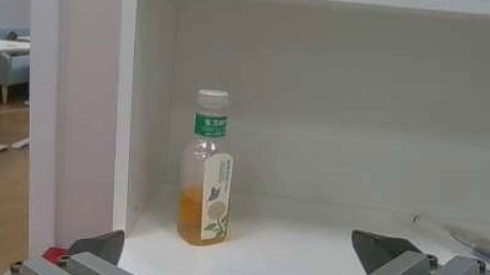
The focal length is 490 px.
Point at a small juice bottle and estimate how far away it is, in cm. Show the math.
Position in the image: (205, 182)
Edges: (201, 245), (212, 90)
Span in pixels = sqrt((212 - 201)**2 + (245 - 90)**2) = 155 px
Real span ~ 20.5 cm
Distance = focal length * real span / span in pixels = 490 * 20.5 / 155 = 64.8 cm
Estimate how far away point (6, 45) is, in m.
3.560
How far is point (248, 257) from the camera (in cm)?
63.6
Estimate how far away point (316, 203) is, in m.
0.843
